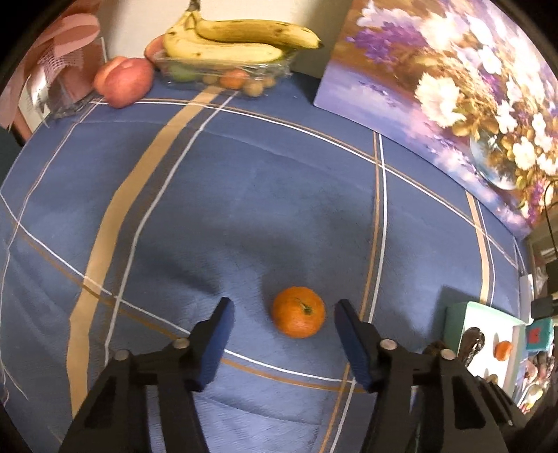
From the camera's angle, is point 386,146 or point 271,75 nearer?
point 271,75

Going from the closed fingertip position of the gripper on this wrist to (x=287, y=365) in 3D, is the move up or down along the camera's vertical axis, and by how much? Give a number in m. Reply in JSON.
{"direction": "down", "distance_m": 0.054}

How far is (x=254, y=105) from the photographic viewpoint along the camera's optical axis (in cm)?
21.6

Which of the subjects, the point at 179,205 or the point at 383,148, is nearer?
the point at 179,205

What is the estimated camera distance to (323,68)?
0.255m

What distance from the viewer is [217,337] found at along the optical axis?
83mm

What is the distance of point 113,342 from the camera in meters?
0.116

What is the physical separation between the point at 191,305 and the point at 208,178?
105 mm

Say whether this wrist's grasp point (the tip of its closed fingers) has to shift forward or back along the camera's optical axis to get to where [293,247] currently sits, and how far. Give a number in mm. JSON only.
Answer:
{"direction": "forward", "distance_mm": 37}

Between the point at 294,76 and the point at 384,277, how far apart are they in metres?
0.313

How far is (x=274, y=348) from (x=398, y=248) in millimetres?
145

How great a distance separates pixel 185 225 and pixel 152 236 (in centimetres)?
2.9

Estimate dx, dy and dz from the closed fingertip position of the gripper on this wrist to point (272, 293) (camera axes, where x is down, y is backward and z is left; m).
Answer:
(0.001, -0.023, 0.006)

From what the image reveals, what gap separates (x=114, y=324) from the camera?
0.120m

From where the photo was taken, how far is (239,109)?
0.687ft

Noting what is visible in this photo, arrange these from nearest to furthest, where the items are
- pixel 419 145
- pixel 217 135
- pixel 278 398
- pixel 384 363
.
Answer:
pixel 384 363
pixel 278 398
pixel 217 135
pixel 419 145

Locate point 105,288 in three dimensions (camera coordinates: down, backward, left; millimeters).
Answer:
(36, -127, 143)

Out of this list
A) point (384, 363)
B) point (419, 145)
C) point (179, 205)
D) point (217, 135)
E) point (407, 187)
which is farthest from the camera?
point (419, 145)

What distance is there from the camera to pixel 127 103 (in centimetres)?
18.2

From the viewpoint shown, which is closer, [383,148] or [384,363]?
[384,363]

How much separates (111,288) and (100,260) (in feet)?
0.091

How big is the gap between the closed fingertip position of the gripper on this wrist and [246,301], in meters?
0.031

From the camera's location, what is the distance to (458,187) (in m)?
0.253

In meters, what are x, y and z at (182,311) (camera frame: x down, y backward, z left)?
(0.048, -0.137, 0.072)

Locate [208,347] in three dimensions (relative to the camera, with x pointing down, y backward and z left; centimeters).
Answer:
(4.0, -7.2, 2.8)

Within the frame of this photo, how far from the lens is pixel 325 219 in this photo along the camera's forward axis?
0.589 feet

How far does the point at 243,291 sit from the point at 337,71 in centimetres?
26.3
